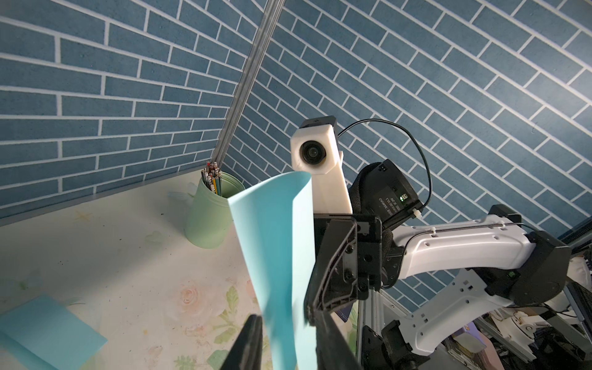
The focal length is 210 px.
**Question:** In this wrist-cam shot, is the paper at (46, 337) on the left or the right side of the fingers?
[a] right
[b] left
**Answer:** b

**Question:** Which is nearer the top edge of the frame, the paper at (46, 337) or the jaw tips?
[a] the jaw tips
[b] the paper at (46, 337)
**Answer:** a

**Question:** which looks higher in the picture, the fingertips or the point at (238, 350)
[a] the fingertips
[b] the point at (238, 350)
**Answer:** a

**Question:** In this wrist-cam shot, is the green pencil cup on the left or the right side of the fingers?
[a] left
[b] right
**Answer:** a

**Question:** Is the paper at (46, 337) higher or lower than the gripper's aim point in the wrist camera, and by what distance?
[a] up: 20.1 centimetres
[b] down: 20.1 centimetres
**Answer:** b

